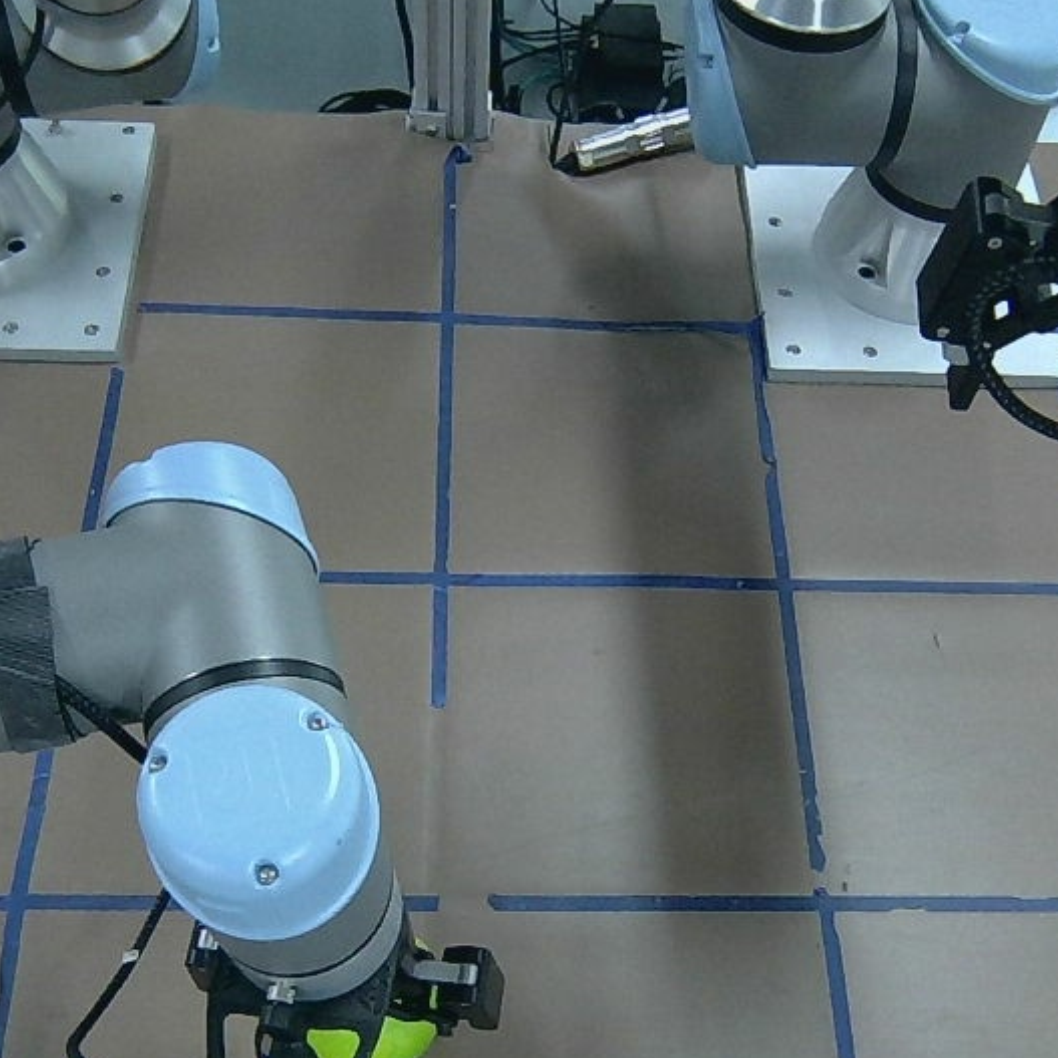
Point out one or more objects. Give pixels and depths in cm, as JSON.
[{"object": "aluminium frame post", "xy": [450, 3], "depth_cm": 108.9}, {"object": "silver cylindrical connector", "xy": [647, 135], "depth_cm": 117.3}, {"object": "black power adapter", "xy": [623, 43], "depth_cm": 222.9}]
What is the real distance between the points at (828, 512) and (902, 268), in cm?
20.6
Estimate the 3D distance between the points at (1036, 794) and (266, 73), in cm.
190.2
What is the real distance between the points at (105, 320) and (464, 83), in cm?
35.4
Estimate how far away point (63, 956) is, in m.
0.829
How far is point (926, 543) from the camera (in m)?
1.004
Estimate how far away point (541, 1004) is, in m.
0.827
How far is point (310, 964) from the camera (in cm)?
52.7
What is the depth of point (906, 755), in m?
0.920
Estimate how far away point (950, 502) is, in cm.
102.9
